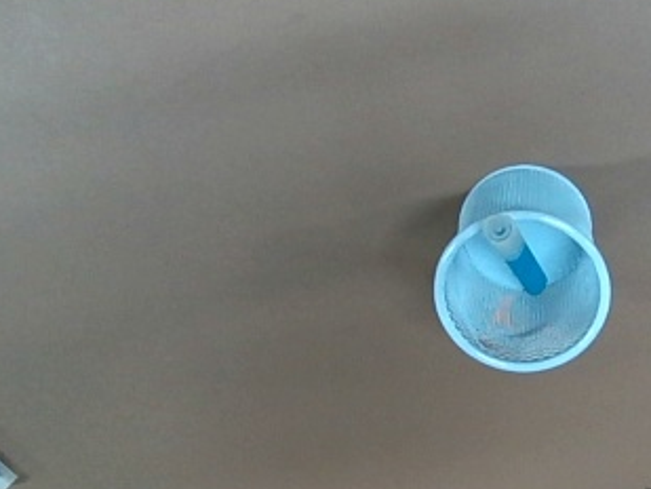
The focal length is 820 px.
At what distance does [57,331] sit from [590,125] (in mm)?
388

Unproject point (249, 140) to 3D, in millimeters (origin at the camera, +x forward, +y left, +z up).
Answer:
(518, 45, 65)

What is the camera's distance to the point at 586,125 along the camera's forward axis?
46.2 cm

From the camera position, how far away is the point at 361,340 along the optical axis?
1.799 ft

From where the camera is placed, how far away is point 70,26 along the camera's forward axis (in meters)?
0.521

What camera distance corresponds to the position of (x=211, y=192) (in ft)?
1.760

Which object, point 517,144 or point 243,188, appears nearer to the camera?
point 517,144

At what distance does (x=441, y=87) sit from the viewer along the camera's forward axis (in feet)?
1.562

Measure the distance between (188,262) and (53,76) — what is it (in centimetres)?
14.3

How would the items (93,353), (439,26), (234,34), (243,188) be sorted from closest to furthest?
(439,26) → (234,34) → (243,188) → (93,353)

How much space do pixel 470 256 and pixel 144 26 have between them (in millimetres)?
242

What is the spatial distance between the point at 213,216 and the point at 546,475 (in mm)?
284

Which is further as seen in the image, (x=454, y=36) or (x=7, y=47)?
(x=7, y=47)

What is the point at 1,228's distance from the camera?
583 mm

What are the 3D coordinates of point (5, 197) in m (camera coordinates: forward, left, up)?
(0.574, 0.207, 0.032)

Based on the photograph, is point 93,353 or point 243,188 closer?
point 243,188

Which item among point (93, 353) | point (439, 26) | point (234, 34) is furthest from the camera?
point (93, 353)

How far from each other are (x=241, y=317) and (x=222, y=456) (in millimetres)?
113

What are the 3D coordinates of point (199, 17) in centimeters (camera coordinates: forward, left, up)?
(49.9, 7.4, 13.6)

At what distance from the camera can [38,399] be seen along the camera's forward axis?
62.6cm

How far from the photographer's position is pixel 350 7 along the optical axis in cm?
47.4

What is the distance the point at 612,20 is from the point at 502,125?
3.44 inches

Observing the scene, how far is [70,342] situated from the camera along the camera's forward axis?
0.603m
